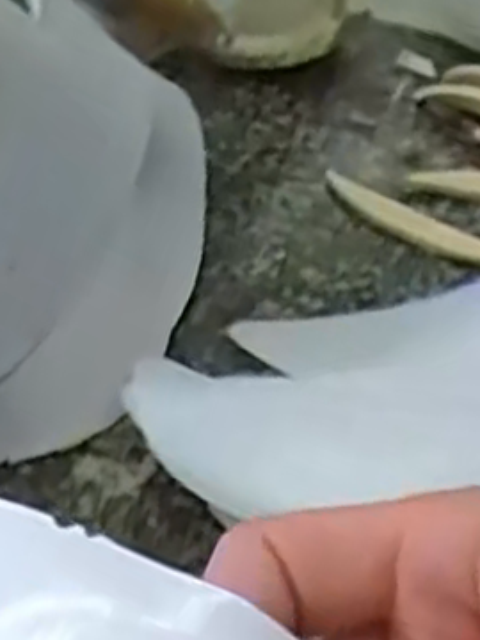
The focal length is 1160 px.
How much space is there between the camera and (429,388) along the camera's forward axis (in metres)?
0.39

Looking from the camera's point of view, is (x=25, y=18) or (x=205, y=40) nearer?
(x=25, y=18)

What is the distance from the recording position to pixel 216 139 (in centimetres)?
50.6

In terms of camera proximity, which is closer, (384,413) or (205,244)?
(384,413)

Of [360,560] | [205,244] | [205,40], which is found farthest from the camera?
[205,40]

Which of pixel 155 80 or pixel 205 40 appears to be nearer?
pixel 155 80

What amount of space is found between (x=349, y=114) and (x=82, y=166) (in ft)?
0.56

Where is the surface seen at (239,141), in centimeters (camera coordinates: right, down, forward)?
(-0.1, -7.8, 50.5)

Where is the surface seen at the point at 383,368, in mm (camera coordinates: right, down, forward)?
(48, 16, 399)

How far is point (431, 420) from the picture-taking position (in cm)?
37.7

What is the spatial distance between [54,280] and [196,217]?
0.275ft

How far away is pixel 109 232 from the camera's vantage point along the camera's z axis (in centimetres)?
40.6

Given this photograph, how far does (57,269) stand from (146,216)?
51 mm

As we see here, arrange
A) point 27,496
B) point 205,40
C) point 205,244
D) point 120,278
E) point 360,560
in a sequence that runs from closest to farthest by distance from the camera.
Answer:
point 360,560
point 27,496
point 120,278
point 205,244
point 205,40

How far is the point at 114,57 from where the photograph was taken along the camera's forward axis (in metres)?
0.43

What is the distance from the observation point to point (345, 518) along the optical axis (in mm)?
202

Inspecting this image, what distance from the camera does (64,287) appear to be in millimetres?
383

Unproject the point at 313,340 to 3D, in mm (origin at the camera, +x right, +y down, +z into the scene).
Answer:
(26, 7, 413)

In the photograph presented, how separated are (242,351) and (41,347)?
72 mm

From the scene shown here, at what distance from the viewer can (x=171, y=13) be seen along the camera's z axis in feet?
1.82

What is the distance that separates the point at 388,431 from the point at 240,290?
0.09 meters

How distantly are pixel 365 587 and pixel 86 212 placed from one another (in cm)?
22.7

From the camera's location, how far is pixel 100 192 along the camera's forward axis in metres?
0.41
